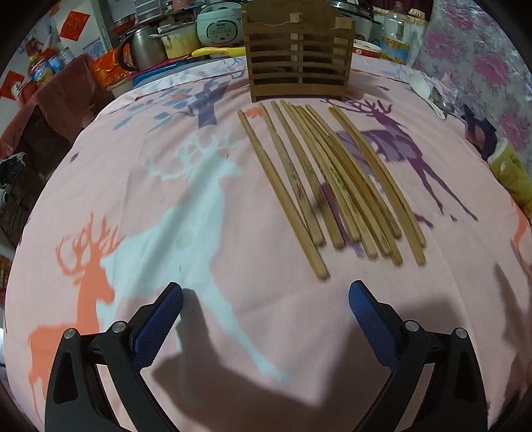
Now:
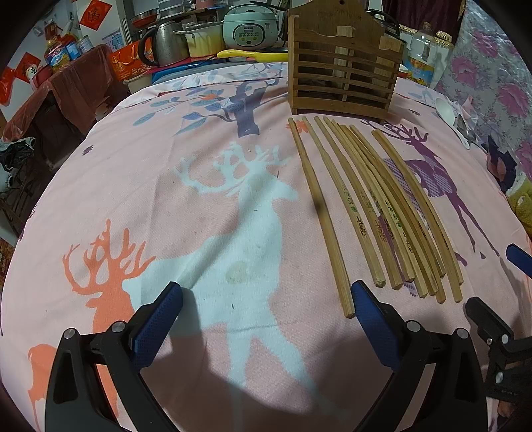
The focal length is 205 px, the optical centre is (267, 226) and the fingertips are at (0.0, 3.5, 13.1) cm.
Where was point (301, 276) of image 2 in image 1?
[240, 238]
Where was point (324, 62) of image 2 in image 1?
[278, 49]
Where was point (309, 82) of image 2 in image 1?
[267, 70]
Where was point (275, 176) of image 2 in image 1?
[224, 158]
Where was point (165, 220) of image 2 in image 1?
[134, 206]
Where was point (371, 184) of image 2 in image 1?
[317, 154]
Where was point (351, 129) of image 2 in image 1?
[306, 108]
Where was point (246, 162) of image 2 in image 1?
[201, 150]
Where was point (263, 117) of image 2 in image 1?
[223, 108]
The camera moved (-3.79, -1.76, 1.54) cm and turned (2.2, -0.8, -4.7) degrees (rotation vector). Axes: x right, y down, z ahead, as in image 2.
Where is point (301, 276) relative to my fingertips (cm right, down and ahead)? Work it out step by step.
Match in image 1: (240, 238)
Lens distortion: small
Without the rotation = (240, 238) rotated by (-2.2, 0.8, 4.7) degrees = (242, 244)
Parallax in x = 242 - 301 = -59 px
Pixels from centre = 242 - 267 = -25 px
Depth = (focal length * move right - pixels from centre * move ahead) / parallax = (205 * (-3.79) - (-25) * 1.54) / (-59) = (-776.95 - (-38.5)) / (-59) = -738.45 / (-59) = 12.5 cm
Right of the camera = (x - centre x) * depth / focal length = (301 - 267) * 12.5 / 205 = 2.1 cm
Down from the camera = (y - centre y) * depth / focal length = (276 - 226) * 12.5 / 205 = 3.0 cm
From the fingertips = (right, down, depth) - fingertips = (2.1, 3.0, 12.5) - (0.0, 3.5, 13.1) = (2.1, -0.5, -0.6) cm
Between the fingers? maybe
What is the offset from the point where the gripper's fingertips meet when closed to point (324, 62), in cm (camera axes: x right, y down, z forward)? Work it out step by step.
Match in image 1: (278, 49)
Lens distortion: too large to triangulate
Depth ≈ 18.0 cm
Right of the camera ≈ 6.9 cm
Down from the camera ≈ -19.7 cm
From the fingertips = (right, down, depth) - fingertips = (6.9, -19.7, 18.0) - (0.0, 3.5, 13.1) = (6.9, -23.2, 4.9) cm
Between the fingers? no
